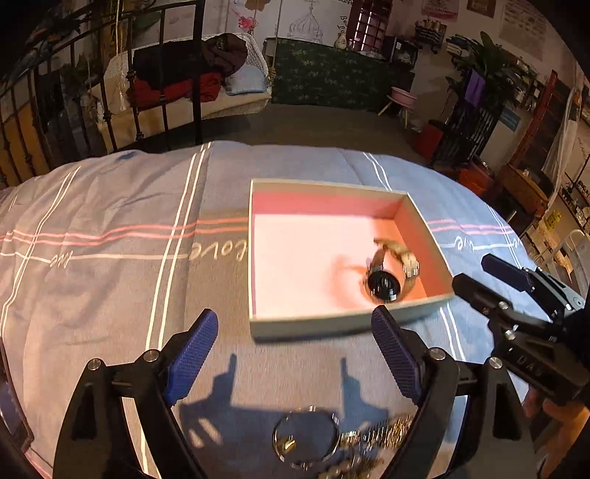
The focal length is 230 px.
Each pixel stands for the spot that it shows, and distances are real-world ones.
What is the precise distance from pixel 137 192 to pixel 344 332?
335 millimetres

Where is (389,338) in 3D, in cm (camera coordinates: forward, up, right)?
(8.9, -4.0, 4.2)

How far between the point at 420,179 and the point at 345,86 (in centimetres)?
234.9

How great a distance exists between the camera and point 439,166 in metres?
1.652

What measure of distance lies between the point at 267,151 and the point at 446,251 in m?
0.334

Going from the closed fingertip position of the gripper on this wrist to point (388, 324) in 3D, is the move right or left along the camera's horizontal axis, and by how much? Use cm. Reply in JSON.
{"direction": "right", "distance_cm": 4.3}

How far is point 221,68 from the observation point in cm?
102.8

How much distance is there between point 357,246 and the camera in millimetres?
260

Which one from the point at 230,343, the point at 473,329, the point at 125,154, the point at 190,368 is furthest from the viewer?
the point at 125,154

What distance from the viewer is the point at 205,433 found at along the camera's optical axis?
0.120 metres

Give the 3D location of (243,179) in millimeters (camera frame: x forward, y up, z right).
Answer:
(306, 98, -73)

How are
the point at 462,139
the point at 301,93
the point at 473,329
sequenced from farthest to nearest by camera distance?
the point at 301,93 > the point at 462,139 > the point at 473,329

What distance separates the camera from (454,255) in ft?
0.904

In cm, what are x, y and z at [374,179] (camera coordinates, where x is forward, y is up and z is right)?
(35.4, 11.6, 13.4)

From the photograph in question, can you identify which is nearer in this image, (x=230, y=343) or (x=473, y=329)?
(x=230, y=343)

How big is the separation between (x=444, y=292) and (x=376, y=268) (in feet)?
0.267

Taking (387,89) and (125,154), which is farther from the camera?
(387,89)

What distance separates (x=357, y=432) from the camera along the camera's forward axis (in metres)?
0.133

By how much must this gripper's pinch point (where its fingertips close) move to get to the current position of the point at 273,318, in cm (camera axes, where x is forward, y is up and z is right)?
(1.4, -1.2, -1.4)

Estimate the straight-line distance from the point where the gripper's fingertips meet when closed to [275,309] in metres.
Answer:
0.074

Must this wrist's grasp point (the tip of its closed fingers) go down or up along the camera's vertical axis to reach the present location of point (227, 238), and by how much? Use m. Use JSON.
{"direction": "up", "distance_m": 0.046}

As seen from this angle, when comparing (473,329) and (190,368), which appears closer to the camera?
(190,368)

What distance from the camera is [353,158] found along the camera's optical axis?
0.391 m

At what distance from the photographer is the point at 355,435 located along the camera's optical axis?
0.131m

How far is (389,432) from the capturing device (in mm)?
132

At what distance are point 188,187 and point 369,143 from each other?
178.6 cm

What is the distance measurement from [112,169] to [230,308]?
36.4 cm
